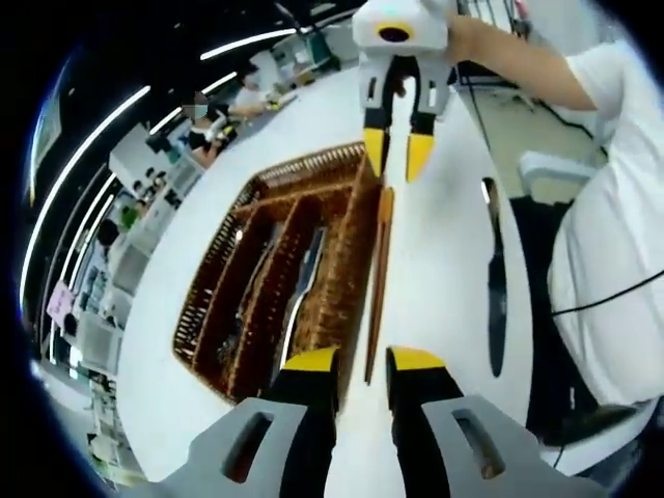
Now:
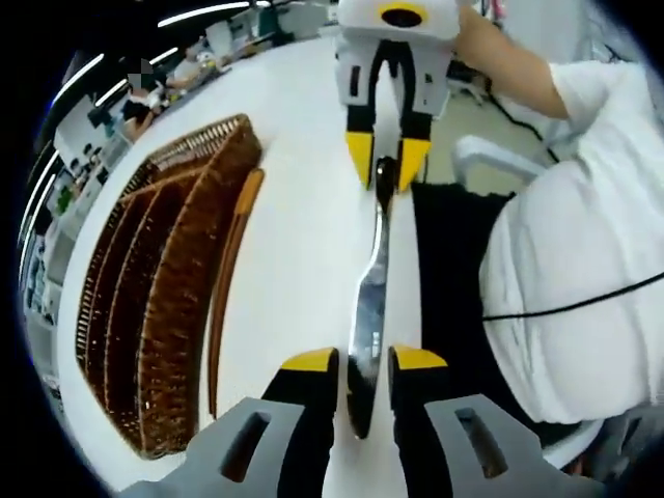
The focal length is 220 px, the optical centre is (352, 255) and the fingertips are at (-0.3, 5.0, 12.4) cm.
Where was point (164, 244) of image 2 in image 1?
[311, 248]
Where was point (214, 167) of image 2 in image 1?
[360, 184]
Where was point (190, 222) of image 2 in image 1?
[350, 228]
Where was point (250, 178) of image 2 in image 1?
[384, 195]
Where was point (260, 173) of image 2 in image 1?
[391, 191]
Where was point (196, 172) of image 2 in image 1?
[344, 186]
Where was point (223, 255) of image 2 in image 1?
[374, 259]
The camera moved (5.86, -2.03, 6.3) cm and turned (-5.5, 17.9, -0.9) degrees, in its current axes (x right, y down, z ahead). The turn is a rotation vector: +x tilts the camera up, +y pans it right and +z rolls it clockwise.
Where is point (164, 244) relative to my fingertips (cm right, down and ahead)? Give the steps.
Same point in image 1: (311, 248)
Lens distortion: too large to triangulate
Estimated depth: about 17.1 cm
Right of the camera: about -20.2 cm
Down from the camera: about -1.2 cm
From the fingertips = (right, down, depth) - fingertips = (-20.2, -1.2, 17.1) - (-0.3, 5.0, 12.4) = (-19.9, -6.2, 4.7) cm
Between the fingers? no
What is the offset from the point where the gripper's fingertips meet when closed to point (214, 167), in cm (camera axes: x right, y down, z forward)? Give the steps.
Same point in image 1: (360, 184)
Lens distortion: too large to triangulate
Estimated depth: about 15.2 cm
Right of the camera: about -12.0 cm
Down from the camera: about -7.7 cm
From the fingertips = (right, down, depth) - fingertips = (-12.0, -7.7, 15.2) - (-0.3, 5.0, 12.4) = (-11.7, -12.7, 2.8) cm
Between the fingers? no
